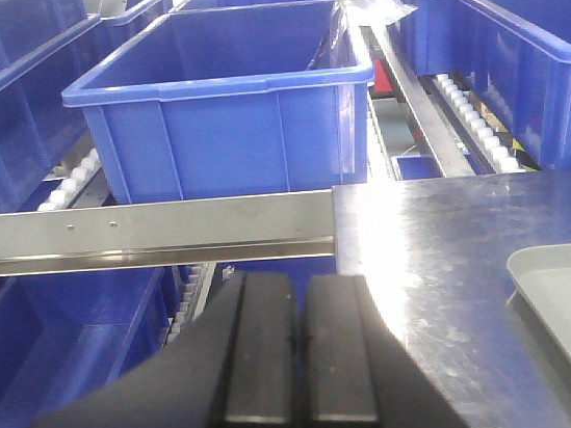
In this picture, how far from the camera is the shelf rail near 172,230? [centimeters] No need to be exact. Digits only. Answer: 65
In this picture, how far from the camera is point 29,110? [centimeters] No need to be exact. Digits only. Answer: 74
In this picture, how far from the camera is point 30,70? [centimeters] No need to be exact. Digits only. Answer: 75
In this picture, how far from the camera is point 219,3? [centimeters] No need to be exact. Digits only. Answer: 135
